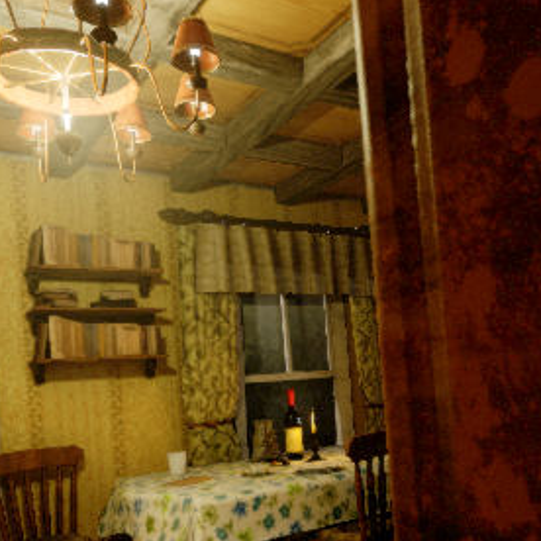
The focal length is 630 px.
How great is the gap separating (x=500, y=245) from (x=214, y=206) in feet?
14.1

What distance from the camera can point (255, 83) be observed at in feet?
10.4

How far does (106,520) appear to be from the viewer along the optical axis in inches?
146

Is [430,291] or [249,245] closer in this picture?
[430,291]

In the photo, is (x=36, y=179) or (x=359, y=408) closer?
(x=36, y=179)

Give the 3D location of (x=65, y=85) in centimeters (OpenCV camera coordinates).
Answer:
(-65, -58, 228)

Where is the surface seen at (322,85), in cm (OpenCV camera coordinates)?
(27, -86, 319)

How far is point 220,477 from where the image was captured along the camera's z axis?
352 centimetres

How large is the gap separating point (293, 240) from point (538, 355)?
4.34 metres

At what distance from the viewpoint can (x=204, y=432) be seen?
4.25m

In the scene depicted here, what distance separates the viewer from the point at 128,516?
3210mm

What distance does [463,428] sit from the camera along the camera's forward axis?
1.92 ft

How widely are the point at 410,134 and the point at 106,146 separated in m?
3.71

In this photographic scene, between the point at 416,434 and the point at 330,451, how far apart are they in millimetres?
3862

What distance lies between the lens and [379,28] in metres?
0.73

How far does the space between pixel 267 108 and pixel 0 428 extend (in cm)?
240

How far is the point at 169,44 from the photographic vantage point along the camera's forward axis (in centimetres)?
286

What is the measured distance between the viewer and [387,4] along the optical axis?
0.72m

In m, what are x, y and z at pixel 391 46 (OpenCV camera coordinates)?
(0.13, -0.24, 0.71)

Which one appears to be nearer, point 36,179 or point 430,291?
point 430,291

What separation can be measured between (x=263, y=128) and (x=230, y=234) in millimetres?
1089

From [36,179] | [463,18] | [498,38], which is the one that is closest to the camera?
[498,38]

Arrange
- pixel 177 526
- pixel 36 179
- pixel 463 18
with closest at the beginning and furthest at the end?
1. pixel 463 18
2. pixel 177 526
3. pixel 36 179
